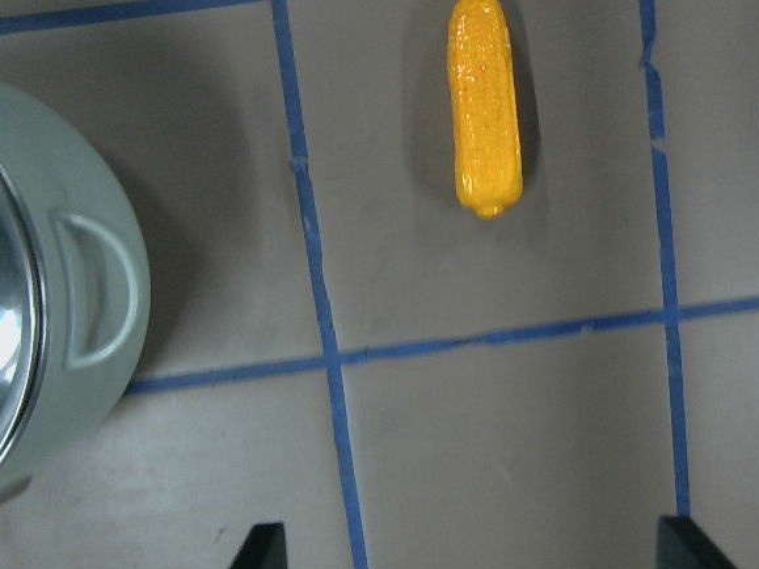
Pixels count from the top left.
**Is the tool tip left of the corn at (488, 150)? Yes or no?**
yes

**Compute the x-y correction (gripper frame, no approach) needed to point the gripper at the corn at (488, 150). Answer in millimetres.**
right: 27 millimetres / up: 137 millimetres

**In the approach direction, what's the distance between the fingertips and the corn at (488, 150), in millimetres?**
approximately 215 millimetres

